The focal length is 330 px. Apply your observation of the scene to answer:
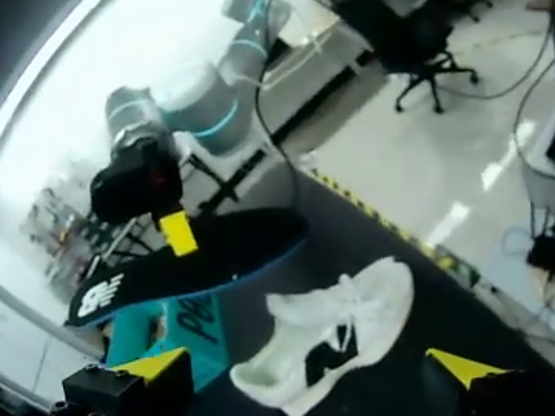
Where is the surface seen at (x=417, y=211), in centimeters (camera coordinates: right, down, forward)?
(70.1, 1.3, 153.8)

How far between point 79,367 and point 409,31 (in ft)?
13.593

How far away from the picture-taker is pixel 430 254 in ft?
4.308

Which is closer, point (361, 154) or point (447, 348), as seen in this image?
point (447, 348)

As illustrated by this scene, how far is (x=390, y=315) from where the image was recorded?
0.393m

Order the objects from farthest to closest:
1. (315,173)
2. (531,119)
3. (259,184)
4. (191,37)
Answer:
1. (191,37)
2. (315,173)
3. (531,119)
4. (259,184)

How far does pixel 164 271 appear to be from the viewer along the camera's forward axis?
0.278 m

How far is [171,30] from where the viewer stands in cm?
277.4

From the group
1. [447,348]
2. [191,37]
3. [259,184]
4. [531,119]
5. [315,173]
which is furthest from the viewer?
[191,37]

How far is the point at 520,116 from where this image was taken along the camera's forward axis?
1.378 metres

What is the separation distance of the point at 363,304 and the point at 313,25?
3366 mm

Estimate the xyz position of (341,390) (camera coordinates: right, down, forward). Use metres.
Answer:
(0.087, 0.260, 0.405)

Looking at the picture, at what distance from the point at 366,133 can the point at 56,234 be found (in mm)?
3386

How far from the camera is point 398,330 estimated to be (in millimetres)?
396

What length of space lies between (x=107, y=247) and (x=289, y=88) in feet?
8.210

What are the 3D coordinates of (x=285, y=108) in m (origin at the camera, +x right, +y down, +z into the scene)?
(0.079, -1.084, 3.440)

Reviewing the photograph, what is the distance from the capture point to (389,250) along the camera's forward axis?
51.8cm

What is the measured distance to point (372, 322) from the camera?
388 millimetres

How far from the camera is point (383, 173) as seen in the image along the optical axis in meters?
1.939

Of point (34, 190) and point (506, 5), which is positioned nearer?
point (506, 5)

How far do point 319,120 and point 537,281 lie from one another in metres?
2.659

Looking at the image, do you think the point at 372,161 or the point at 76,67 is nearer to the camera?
the point at 372,161

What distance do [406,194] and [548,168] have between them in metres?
0.921
